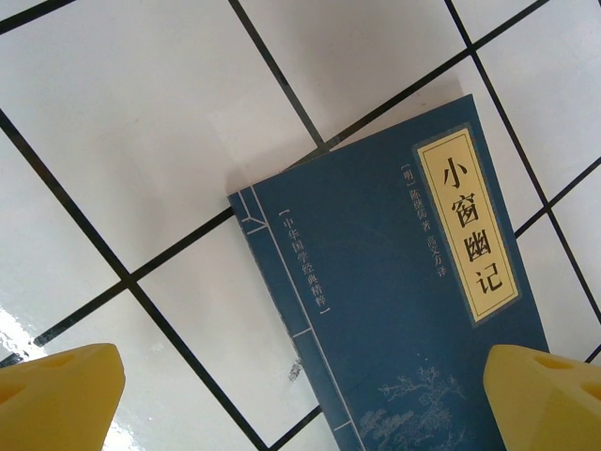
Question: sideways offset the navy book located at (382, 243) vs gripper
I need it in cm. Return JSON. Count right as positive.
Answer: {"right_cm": 3.6}

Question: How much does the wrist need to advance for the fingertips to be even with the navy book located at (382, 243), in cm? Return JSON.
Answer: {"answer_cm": 7.9}

